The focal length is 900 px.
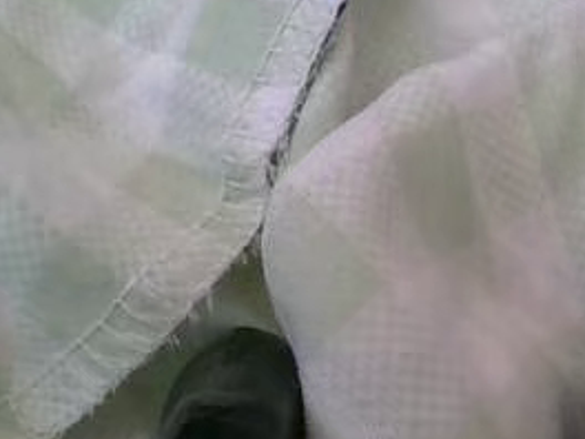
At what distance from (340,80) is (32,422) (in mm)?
51

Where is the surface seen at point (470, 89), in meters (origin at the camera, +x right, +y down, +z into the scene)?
(0.021, -0.015, 0.106)

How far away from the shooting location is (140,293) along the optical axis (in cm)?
9.5

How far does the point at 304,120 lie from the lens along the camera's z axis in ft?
0.34

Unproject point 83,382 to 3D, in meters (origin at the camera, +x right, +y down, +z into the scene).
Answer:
(-0.021, 0.016, 0.092)

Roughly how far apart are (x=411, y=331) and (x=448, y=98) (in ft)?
0.10

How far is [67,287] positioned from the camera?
97 millimetres

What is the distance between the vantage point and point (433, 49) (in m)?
0.12

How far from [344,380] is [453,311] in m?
0.01

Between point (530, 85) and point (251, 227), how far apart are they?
0.04m

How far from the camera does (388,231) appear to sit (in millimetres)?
90

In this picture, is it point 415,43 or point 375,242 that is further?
point 415,43

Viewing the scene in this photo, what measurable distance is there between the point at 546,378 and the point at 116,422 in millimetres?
45

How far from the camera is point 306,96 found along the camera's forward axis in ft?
0.34

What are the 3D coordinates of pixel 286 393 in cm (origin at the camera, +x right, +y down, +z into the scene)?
(-0.1, 1.6, 8.0)

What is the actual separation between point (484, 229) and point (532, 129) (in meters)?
0.02

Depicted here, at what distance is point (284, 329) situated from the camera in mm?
90

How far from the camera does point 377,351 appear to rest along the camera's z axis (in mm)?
82

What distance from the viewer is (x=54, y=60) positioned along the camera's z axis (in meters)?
0.11
